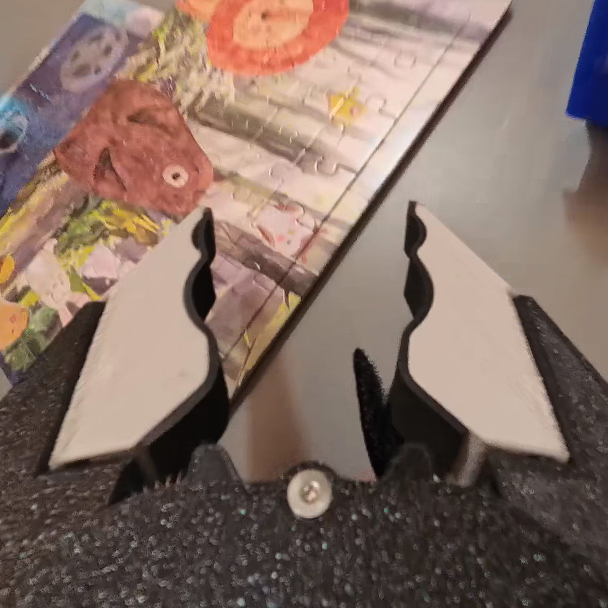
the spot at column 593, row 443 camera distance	2.5 in
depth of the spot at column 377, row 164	6.9 in
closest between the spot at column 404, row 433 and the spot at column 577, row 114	the spot at column 404, row 433
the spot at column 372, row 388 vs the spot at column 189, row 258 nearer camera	the spot at column 189, row 258
